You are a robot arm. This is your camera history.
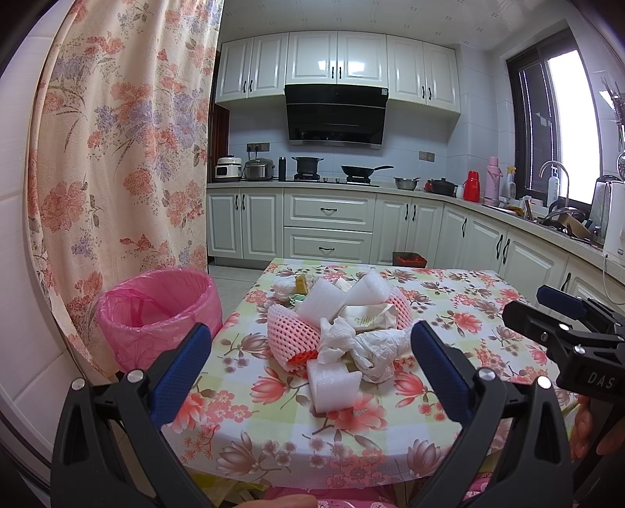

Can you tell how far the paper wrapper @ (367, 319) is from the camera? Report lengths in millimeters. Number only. 358
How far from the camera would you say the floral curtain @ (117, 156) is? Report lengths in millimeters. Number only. 393
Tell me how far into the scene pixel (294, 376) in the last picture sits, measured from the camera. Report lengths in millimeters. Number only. 323
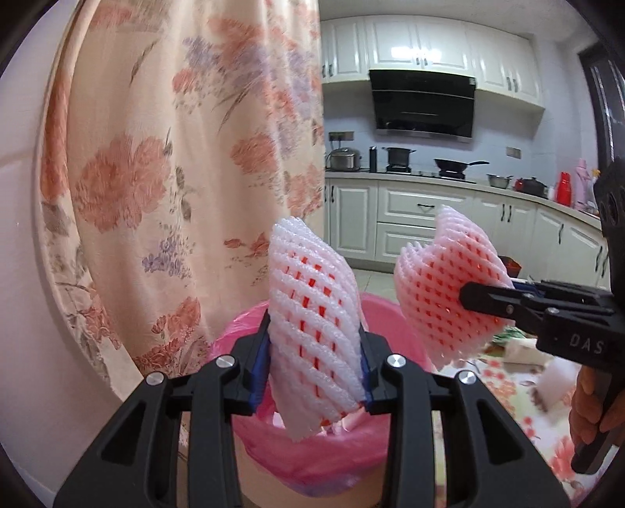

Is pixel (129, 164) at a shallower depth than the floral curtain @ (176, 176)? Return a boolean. True
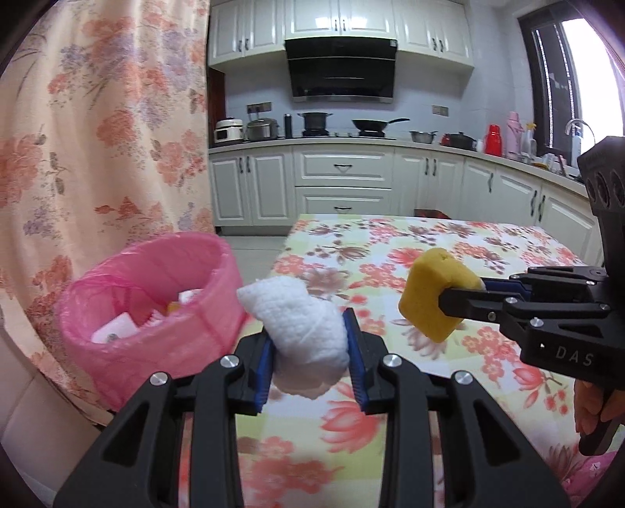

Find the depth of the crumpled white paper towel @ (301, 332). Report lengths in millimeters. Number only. 92
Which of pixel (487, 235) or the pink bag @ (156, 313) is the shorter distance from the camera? pink bag @ (156, 313)
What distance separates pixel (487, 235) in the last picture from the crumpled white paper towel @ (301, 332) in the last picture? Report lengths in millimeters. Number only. 584
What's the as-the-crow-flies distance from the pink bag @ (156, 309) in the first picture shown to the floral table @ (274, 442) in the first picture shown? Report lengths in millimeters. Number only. 411
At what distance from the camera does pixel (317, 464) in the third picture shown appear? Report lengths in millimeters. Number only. 130
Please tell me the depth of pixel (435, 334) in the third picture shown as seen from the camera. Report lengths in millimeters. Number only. 149
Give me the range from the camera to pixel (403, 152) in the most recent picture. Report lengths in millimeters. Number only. 1533
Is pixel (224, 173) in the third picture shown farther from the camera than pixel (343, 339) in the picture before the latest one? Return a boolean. True
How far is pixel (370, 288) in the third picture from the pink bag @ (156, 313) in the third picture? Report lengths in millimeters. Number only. 329
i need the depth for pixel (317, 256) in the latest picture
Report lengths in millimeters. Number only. 411
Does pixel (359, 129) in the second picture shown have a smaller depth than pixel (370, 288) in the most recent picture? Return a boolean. False
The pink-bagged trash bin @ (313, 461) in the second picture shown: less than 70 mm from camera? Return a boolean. False
